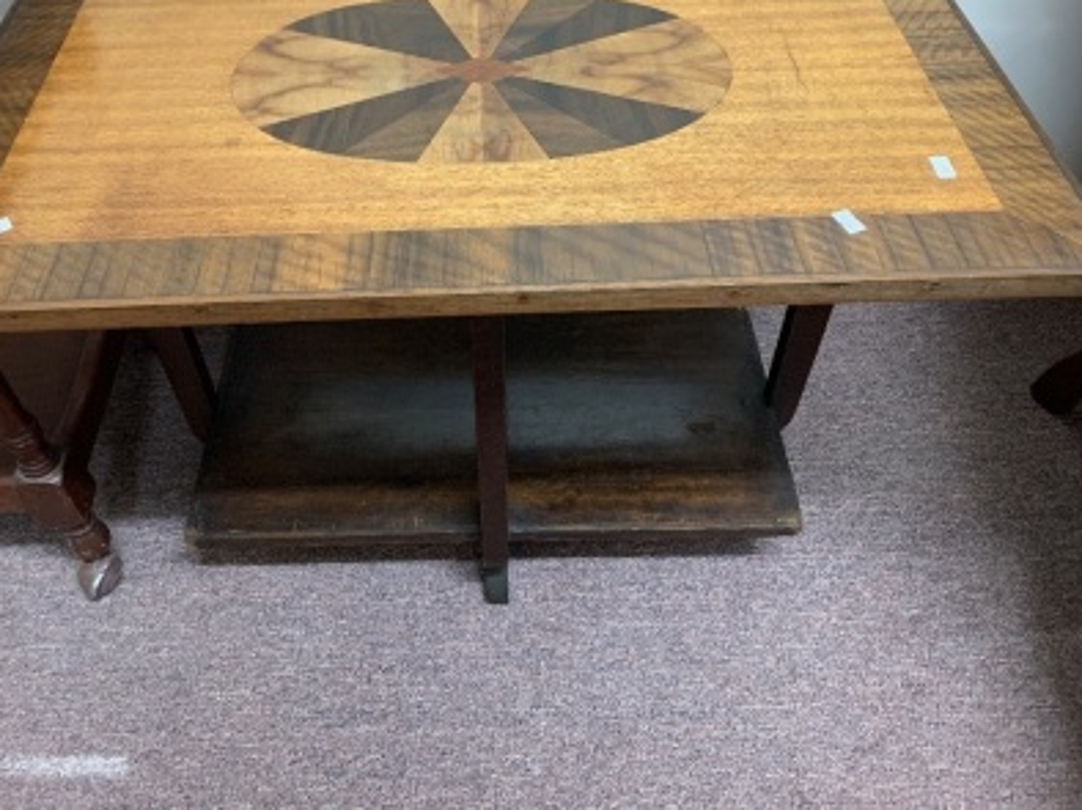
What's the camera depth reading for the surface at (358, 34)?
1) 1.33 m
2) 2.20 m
1) 1.33 m

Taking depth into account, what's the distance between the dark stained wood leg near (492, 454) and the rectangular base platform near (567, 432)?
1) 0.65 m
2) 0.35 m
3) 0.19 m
3) 0.19 m

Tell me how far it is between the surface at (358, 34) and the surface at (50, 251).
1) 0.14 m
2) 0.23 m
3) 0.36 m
3) 0.36 m

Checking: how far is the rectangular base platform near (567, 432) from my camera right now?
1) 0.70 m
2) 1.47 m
2) 1.47 m

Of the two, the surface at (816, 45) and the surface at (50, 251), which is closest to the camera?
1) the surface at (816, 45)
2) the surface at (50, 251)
2) the surface at (50, 251)

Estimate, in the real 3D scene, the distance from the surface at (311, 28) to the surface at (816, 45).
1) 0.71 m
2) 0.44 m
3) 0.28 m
2) 0.44 m

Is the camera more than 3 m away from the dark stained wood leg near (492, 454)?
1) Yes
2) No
2) No

